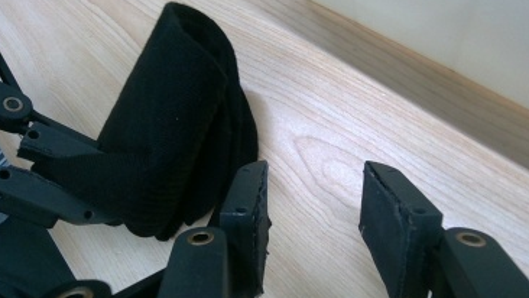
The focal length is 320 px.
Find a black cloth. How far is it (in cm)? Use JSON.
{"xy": [148, 174], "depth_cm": 12.1}
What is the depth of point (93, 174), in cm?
11.1
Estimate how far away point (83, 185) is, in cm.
11.0
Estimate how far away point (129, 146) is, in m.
0.123
